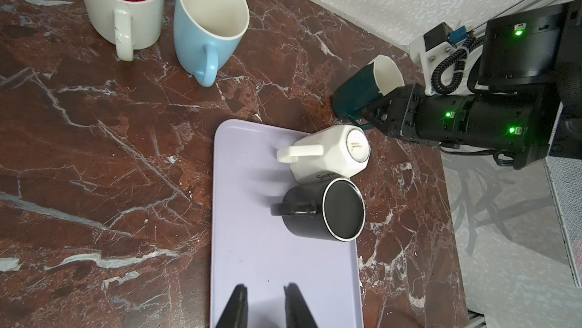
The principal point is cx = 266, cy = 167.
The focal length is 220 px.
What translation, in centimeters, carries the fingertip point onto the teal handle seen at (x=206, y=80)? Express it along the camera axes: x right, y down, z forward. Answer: (-6.9, -14.8, 16.9)
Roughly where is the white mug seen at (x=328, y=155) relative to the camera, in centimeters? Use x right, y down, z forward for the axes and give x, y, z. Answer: (8.7, -1.8, 31.3)
